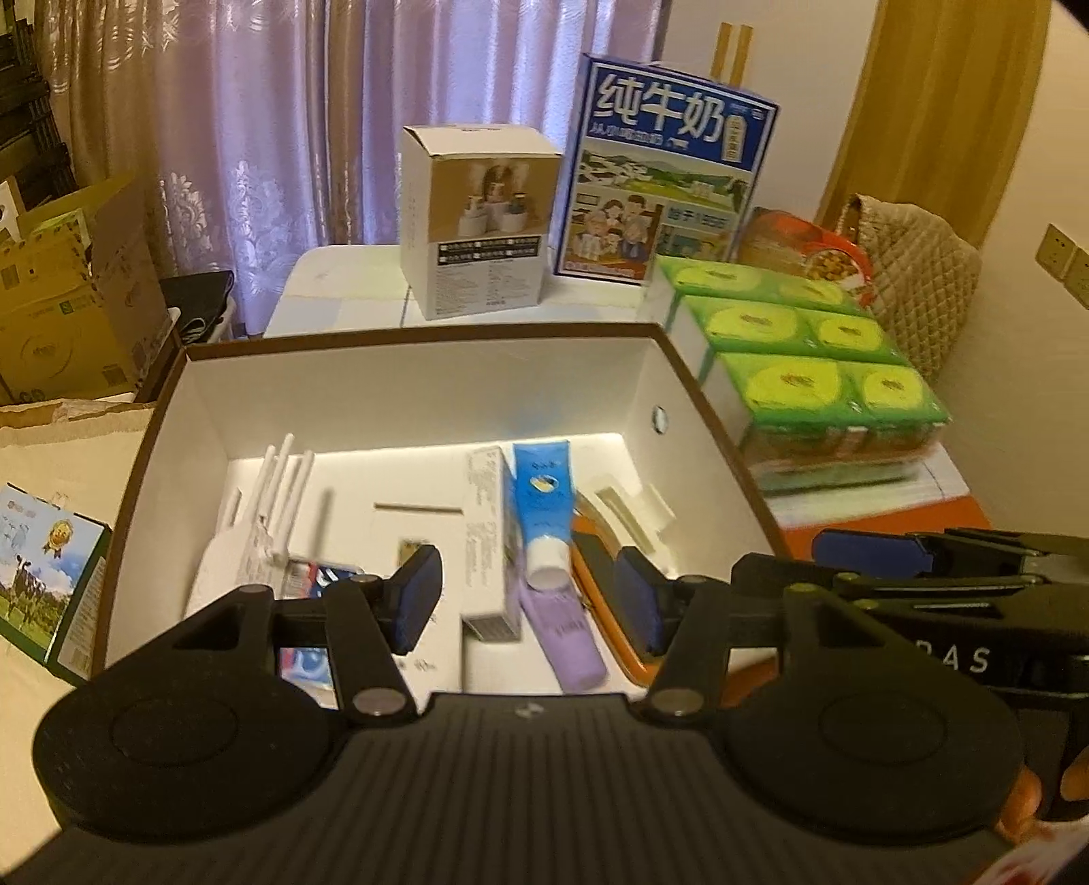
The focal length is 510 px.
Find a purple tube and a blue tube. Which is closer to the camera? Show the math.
Purple tube: pixel (553, 613), depth ≈ 30.1 cm
Blue tube: pixel (542, 465), depth ≈ 39.4 cm
Compare the depths: 30.1 < 39.4
Closer to the camera: purple tube
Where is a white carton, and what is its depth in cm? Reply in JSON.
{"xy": [478, 188], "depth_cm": 43.3}
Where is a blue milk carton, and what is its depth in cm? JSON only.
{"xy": [667, 152], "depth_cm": 49.8}
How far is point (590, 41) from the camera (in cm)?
106.4
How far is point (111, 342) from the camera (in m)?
0.731
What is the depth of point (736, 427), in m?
0.359
